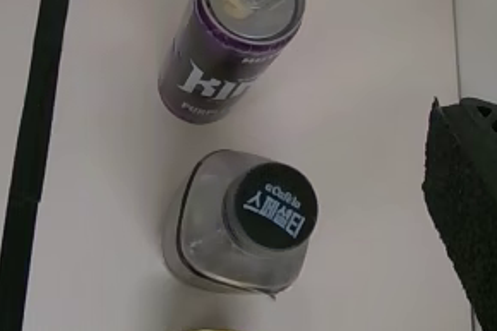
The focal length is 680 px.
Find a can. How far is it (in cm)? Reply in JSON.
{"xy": [245, 11], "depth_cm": 33.6}
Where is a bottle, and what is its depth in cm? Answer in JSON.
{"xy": [245, 211], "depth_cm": 28.9}
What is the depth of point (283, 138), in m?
0.480
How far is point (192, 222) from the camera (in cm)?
32.0
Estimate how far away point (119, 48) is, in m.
0.470
